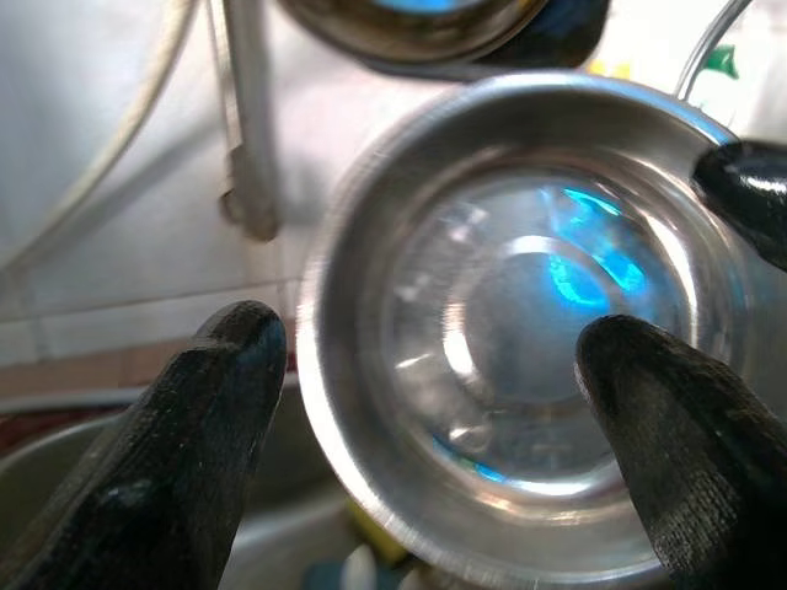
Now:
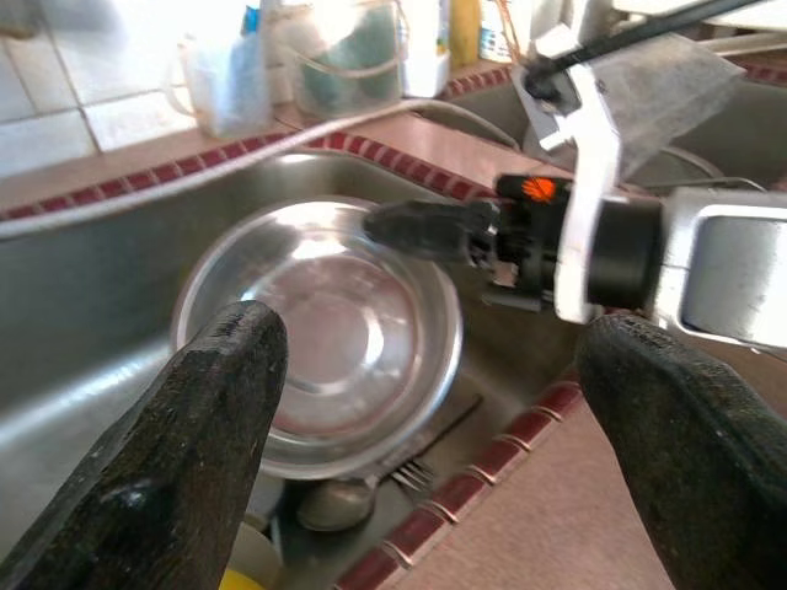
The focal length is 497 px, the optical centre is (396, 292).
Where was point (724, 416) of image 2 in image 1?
on the gripper
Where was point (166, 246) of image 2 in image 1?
hidden
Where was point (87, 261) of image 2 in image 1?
hidden
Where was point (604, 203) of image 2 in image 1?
out of view
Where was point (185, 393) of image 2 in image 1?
on the gripper
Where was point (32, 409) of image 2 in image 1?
hidden
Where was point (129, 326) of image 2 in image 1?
[270, 484]
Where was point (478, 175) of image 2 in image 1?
hidden
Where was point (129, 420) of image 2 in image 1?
on the gripper
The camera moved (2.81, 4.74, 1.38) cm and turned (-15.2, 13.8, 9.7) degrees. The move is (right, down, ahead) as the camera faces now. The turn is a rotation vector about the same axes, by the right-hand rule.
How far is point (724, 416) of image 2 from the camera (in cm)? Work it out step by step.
Same point in image 1: it moves with the camera, so can't triangulate
Depth by eye ~ 6.4 cm
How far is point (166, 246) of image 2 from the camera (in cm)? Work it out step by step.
Same point in image 1: hidden, so can't triangulate
Depth by eye ~ 38.2 cm
